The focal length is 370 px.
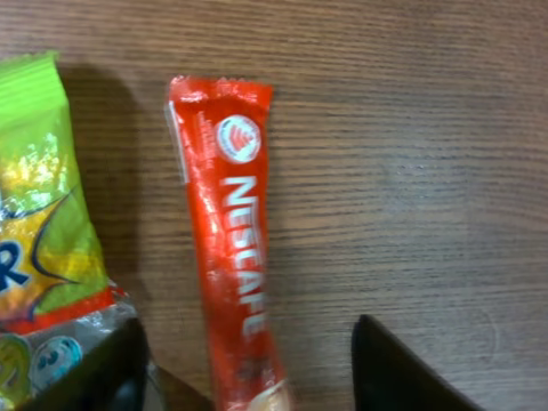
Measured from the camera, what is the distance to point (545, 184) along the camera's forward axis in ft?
0.528

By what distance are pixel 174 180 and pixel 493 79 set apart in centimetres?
12.6

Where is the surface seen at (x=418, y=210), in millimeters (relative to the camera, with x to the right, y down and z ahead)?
(56, 2, 149)

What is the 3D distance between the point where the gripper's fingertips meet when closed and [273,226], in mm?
49

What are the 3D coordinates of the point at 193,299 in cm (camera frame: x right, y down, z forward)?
(-3.0, 3.4, 13.3)

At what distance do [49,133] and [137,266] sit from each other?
54mm

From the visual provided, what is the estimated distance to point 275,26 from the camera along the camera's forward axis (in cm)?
12.3

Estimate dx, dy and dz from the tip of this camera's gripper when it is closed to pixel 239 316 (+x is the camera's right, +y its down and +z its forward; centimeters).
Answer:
(-0.5, 0.4, 3.1)

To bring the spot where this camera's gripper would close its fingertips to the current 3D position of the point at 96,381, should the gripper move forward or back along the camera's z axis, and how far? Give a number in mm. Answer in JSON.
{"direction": "back", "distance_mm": 30}

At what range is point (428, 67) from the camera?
138 millimetres

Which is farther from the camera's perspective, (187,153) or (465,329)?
(465,329)

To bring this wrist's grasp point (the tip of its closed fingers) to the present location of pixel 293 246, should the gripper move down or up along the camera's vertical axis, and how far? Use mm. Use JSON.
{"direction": "up", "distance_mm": 19}

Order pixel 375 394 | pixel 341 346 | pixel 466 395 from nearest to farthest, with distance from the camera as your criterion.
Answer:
pixel 375 394
pixel 341 346
pixel 466 395

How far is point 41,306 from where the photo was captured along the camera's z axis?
9.8 cm

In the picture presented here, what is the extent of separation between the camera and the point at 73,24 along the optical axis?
108 millimetres

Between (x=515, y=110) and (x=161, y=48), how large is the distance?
0.446 feet

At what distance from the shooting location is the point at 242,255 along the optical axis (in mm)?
122

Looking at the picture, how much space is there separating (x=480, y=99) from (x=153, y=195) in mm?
127

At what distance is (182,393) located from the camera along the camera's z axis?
139 millimetres

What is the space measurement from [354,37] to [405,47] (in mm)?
20

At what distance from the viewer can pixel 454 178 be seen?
15.0 centimetres

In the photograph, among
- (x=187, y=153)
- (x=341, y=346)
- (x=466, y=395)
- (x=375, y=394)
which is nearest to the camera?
(x=375, y=394)

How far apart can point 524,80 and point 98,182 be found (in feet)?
0.536

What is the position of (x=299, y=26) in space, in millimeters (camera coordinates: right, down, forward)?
(8, -60, 125)

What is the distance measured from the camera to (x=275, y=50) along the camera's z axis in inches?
4.89

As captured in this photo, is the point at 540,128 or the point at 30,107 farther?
the point at 540,128

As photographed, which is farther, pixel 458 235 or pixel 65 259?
pixel 458 235
